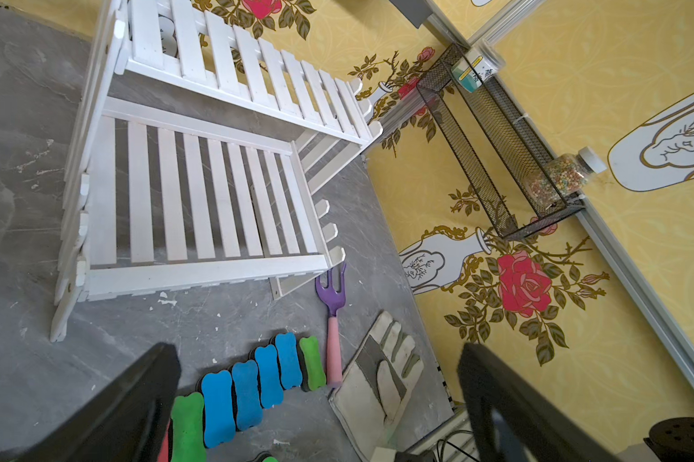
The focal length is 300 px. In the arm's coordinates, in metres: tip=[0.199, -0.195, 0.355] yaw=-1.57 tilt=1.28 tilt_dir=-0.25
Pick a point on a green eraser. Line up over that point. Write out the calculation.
Green eraser: at (313, 371)
Spot straight below the gripper: (97, 437)
Error right in the image ≈ 0.262 m
Error up in the image ≈ 0.086 m
Image right, in the arm's axes = (cos(yaw), sin(yaw)) = (cos(-1.57), sin(-1.57)) = (0.001, -1.000)
Image up, in the arm's axes = (-sin(yaw), cos(yaw)) = (1.000, 0.001)
Move = error right · image right + error up · image up = 0.262 · (0.001, -1.000) + 0.086 · (1.000, 0.001) = (0.086, -0.262) m
Goal = tip + move = (0.199, -0.195) + (0.086, -0.262) = (0.285, -0.457) m
Distance to move = √(0.086² + (-0.262)²) = 0.276 m
Lined up to begin with (within 0.02 m)? 0.276 ≥ 0.02, so no
